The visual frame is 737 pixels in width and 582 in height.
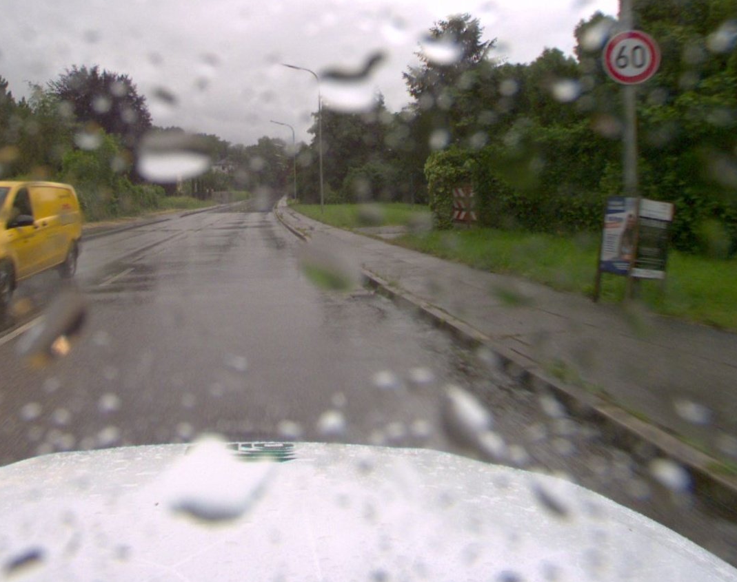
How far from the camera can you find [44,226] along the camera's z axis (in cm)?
1061

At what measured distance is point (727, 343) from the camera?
6445mm

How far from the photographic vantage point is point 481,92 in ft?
61.0

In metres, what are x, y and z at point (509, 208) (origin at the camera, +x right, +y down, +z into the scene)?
(3.52, -2.22, 18.62)

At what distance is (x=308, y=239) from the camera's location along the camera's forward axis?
2200 centimetres

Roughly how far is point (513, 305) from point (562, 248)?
4052mm

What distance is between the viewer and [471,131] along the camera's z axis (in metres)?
19.4

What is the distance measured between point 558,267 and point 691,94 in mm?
3869

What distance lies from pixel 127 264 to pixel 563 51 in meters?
11.2

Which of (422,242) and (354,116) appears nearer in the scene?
(422,242)

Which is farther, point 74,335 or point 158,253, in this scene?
point 158,253

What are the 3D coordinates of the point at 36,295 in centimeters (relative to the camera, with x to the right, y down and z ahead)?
(-540, 13, 1014)

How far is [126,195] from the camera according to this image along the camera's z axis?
45941mm

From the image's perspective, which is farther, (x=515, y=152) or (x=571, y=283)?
(x=515, y=152)

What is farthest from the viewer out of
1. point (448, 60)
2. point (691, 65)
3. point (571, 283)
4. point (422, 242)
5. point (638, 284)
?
point (448, 60)

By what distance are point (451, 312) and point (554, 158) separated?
388 inches

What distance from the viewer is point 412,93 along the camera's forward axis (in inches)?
2290

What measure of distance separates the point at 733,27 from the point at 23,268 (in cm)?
1265

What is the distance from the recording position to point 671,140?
1299cm

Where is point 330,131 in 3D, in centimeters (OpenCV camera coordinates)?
(-451, -1753, 7384)

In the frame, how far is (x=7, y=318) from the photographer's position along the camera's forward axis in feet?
26.1

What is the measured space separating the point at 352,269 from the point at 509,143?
6667 mm

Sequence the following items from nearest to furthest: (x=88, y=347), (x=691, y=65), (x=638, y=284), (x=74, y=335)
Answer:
1. (x=88, y=347)
2. (x=74, y=335)
3. (x=638, y=284)
4. (x=691, y=65)
